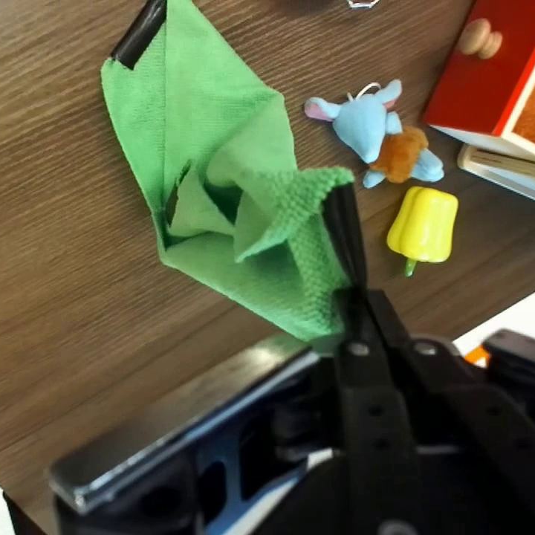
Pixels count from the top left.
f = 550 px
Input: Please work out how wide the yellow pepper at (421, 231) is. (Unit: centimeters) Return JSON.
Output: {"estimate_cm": 4.6}
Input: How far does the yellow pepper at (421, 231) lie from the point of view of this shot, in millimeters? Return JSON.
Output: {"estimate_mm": 417}
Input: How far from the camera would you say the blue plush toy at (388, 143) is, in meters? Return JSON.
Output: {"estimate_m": 0.391}
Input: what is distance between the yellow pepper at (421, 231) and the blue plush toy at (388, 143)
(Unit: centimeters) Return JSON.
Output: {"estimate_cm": 7.3}
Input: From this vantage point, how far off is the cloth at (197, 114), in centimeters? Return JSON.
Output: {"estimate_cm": 35.3}
